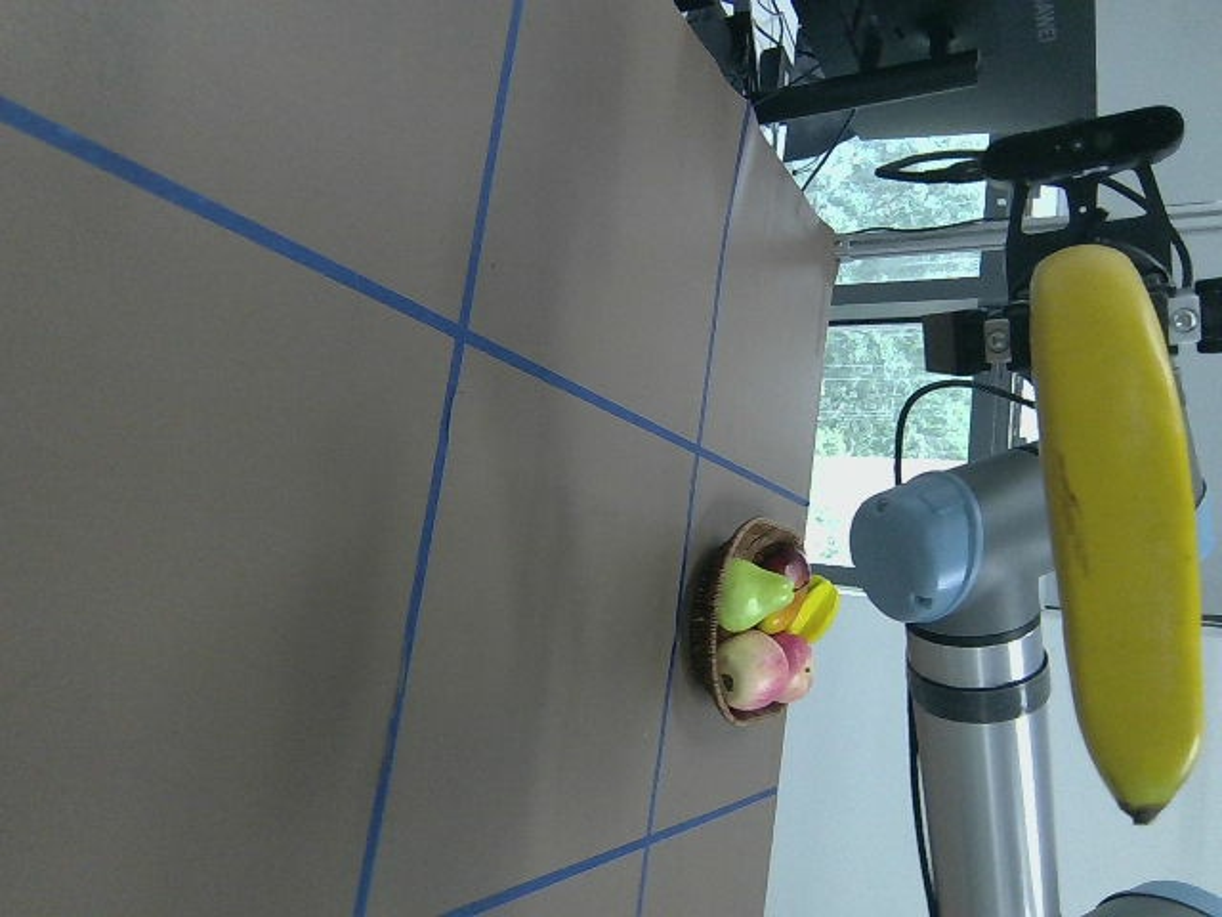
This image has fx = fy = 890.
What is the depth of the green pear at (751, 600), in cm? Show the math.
Physical size ≈ 6.8 cm
Edges: (740, 630), (763, 570)
Apparent size = √((763 − 740)² + (630 − 570)²) = 64 px
Distance from the camera = focal length × physical size ÷ apparent size = 890 × 6.8 ÷ 64 = 94.6 cm
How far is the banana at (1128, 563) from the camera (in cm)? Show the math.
Physical size ≈ 18.6 cm
Edges: (1087, 245), (1161, 809)
Apparent size = √((1161 − 1087)² + (809 − 245)²) = 569 px
Distance from the camera = focal length × physical size ÷ apparent size = 890 × 18.6 ÷ 569 = 29.1 cm
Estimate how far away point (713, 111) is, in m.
0.927
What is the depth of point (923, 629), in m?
0.508
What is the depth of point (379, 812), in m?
0.554
